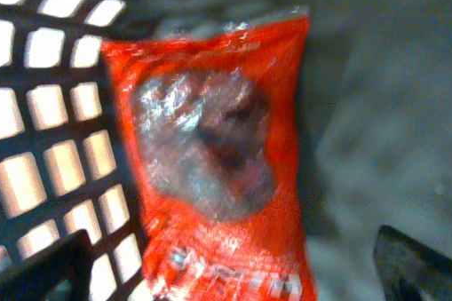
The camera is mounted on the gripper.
TCP correction for the red snack bag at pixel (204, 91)	Left 1.4 cm / up 3.4 cm
TCP to the red snack bag along tool axis	5.9 cm
